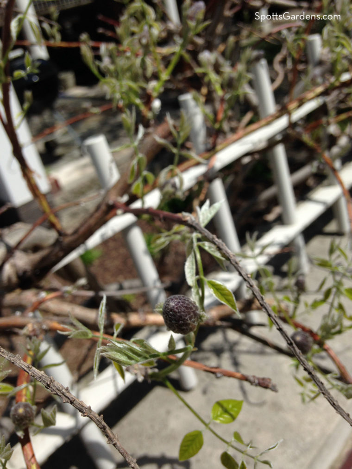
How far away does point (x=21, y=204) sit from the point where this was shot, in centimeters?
Roughly 116.9 cm.
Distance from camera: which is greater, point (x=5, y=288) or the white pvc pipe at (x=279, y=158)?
The white pvc pipe at (x=279, y=158), by depth.
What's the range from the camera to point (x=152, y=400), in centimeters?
Depth: 88.5 cm.
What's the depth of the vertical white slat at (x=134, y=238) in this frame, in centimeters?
About 81.8 cm.
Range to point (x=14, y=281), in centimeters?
Looks like 73.4 cm.
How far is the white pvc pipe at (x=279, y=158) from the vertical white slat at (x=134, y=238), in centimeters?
Around 31.3 cm.
